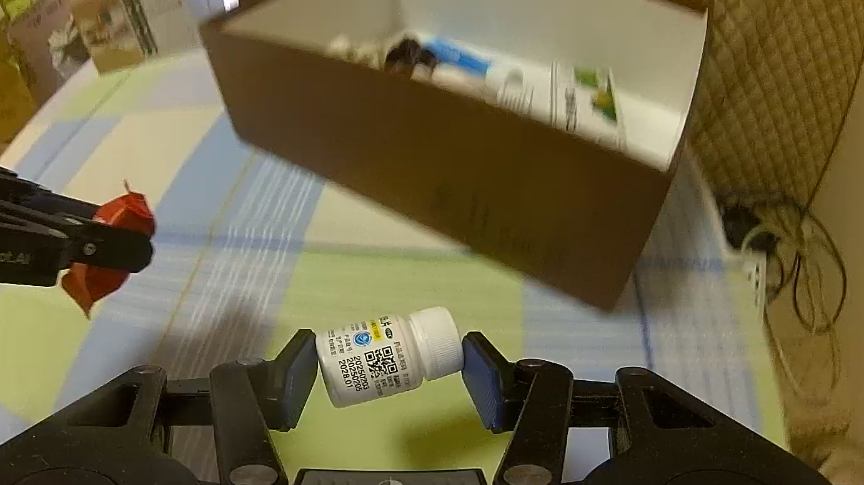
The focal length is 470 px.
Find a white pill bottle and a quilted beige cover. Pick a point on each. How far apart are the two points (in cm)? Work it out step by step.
White pill bottle: pixel (378, 357), depth ≈ 13.2 cm
Quilted beige cover: pixel (760, 64), depth ≈ 49.3 cm
Difference across the image ≈ 61.3 cm
Depth difference = 49.3 − 13.2 = 36.1 cm
Distance = √(difference across the image² + depth difference²) = √(61.3² + 36.1²) = 71.1 cm
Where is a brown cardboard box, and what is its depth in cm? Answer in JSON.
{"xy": [555, 205], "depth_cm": 22.2}
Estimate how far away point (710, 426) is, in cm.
6.3
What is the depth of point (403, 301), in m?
0.281
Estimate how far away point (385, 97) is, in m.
0.246
